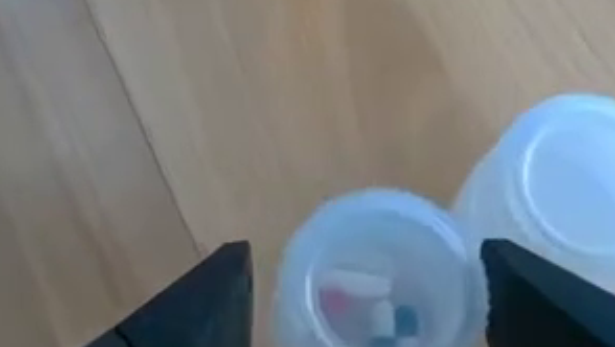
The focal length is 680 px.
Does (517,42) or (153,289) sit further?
(153,289)

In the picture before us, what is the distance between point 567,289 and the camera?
8.5 cm

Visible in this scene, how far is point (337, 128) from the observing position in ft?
0.575

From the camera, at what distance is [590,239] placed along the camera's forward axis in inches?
4.22

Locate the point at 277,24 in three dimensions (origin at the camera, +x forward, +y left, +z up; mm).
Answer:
(185, 8, 41)

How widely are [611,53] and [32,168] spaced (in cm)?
25.8

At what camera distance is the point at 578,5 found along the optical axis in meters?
0.190

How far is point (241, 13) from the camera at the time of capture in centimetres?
18.6

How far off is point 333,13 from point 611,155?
97mm

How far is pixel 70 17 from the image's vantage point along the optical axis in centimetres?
35.4

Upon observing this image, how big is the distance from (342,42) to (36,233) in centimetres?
19.7

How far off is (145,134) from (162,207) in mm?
149

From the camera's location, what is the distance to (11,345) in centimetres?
29.5

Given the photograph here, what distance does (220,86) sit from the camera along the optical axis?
0.178 m

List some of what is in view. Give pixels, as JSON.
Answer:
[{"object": "clear bottle", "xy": [360, 295]}]

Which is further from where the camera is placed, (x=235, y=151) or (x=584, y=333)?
(x=235, y=151)

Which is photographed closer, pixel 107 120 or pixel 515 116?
pixel 515 116

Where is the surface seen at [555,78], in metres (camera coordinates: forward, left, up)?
(0.182, -0.067, 0.026)
